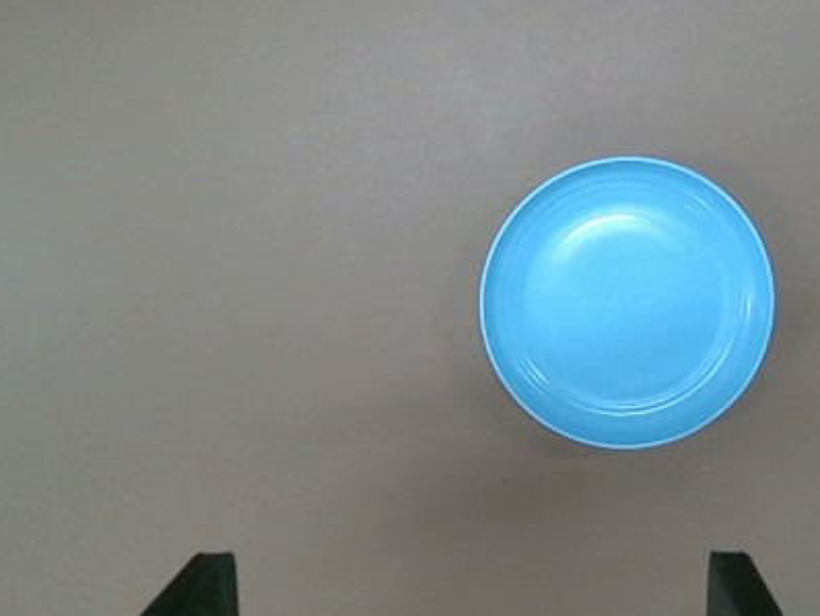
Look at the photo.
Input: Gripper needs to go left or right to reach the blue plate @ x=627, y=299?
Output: Right.
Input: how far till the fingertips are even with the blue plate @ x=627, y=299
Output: 38.9 cm.
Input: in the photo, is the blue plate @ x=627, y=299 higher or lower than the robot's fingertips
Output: Higher.
